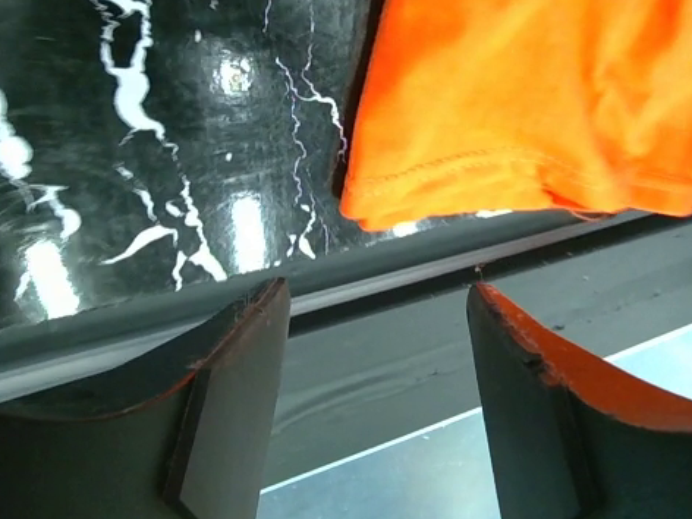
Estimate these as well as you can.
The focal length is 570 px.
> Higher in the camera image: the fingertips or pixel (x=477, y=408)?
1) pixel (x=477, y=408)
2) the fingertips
2) the fingertips
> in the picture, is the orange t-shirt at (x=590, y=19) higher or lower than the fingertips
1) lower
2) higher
2) higher
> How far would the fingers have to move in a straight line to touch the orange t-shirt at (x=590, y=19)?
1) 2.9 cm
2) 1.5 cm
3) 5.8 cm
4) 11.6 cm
4) 11.6 cm
